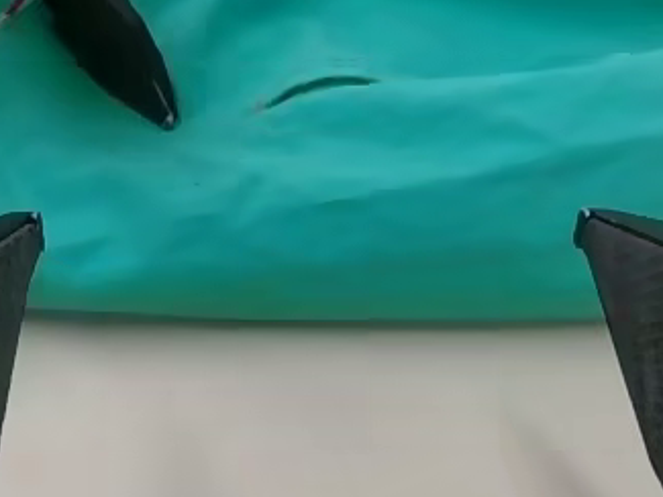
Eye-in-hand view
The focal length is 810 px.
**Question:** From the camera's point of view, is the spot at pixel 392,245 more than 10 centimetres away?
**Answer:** Yes

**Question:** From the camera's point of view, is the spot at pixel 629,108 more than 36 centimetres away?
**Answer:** No

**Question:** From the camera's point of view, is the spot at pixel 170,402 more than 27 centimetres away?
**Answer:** No

